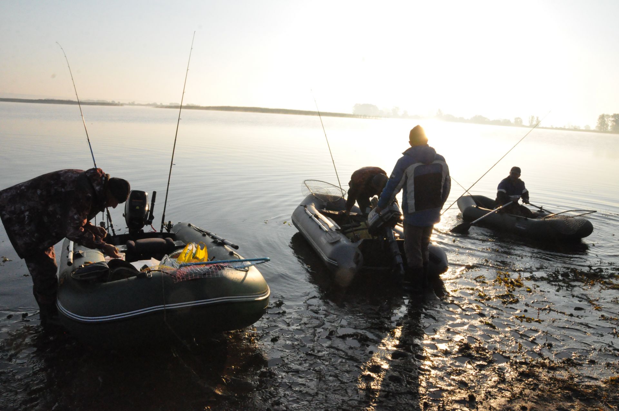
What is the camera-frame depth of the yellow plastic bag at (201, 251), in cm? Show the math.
Edge pixels: (200, 242), (200, 262)
True size across the view ≈ 20.5 cm
Apparent size = 262 - 242 = 20 px
Focal length ≈ 410 px
Distance = focal length * true size / apparent size = 410 * 20.5 / 20 = 420.2 cm
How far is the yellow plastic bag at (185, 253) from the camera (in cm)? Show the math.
Edge pixels: (194, 243), (181, 262)
True size across the view ≈ 23.8 cm
Apparent size = sqrt((194 - 181)^2 + (262 - 243)^2) = 23 px
Distance = focal length * true size / apparent size = 410 * 23.8 / 23 = 424.3 cm
